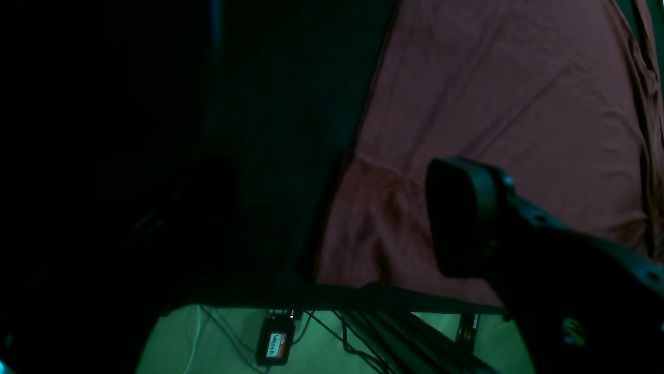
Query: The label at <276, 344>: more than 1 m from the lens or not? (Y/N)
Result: N
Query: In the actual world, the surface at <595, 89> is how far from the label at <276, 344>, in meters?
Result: approx. 0.923 m
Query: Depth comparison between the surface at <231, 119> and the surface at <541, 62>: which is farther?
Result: the surface at <541, 62>
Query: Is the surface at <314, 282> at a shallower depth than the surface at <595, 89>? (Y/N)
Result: Y
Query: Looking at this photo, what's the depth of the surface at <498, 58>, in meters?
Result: approx. 0.254 m
